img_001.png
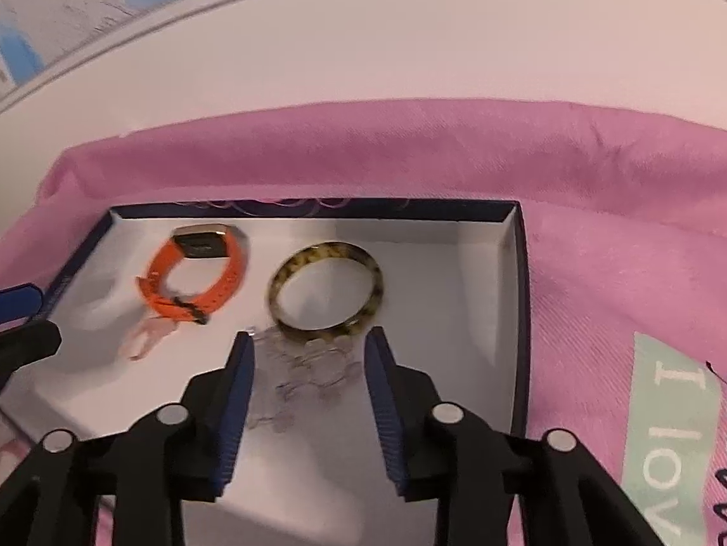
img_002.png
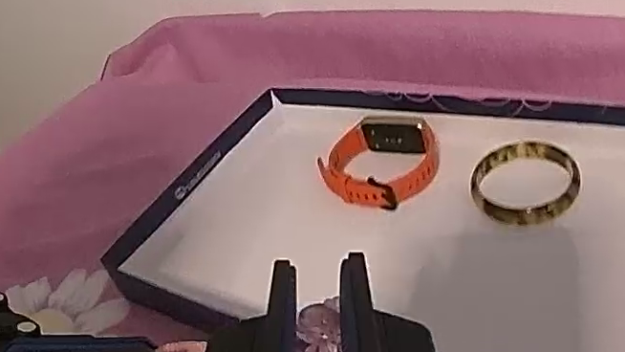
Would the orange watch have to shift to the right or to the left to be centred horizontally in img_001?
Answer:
right
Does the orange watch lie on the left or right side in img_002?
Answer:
right
